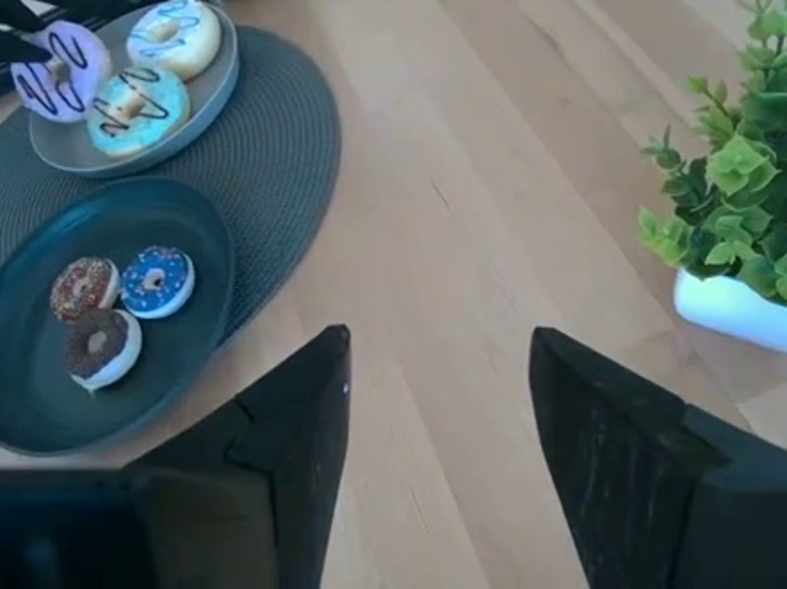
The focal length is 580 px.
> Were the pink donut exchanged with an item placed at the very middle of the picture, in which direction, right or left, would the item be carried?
Left.
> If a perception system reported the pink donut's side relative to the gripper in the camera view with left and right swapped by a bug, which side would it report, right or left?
Right.
